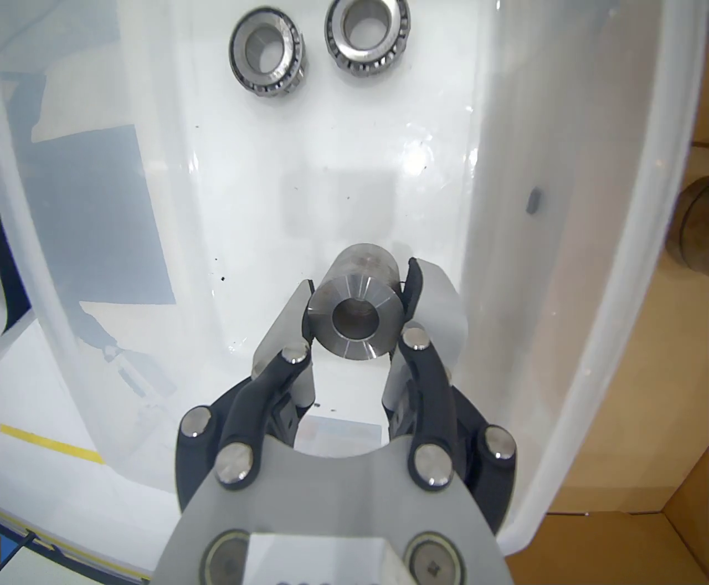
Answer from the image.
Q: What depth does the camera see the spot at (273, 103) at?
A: around 144 millimetres
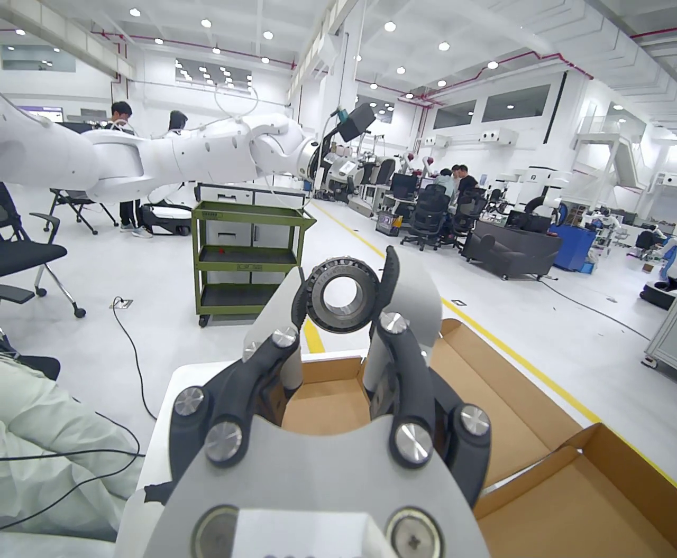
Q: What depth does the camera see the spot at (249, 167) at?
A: around 503 millimetres
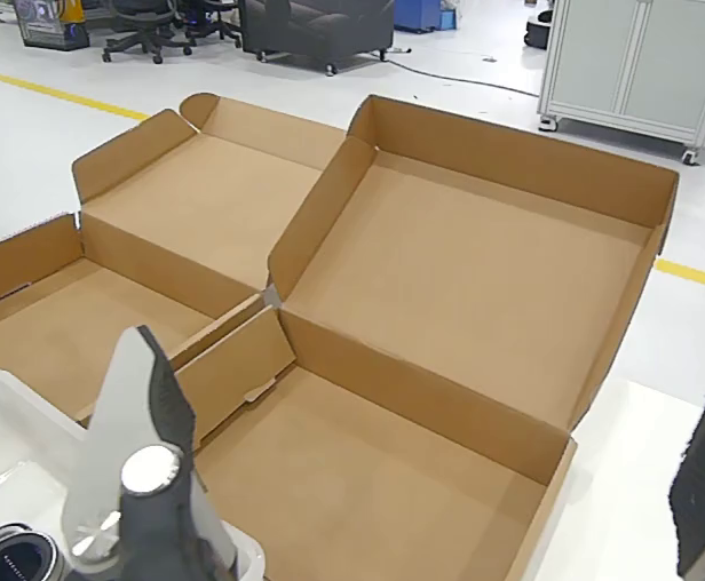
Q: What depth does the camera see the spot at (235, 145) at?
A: around 791 millimetres
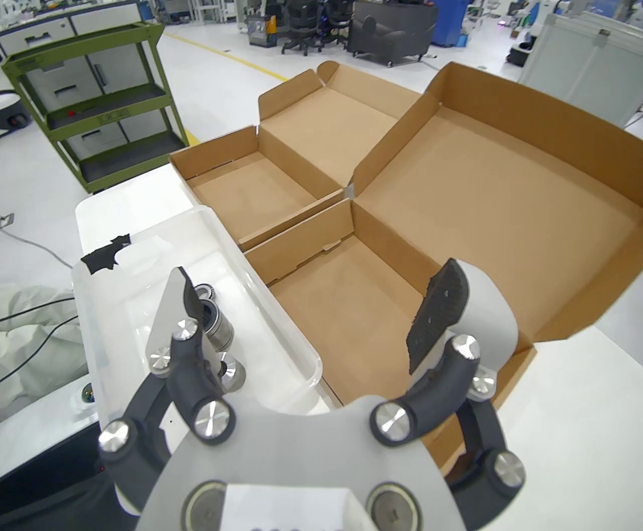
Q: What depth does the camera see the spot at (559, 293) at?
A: around 251 millimetres
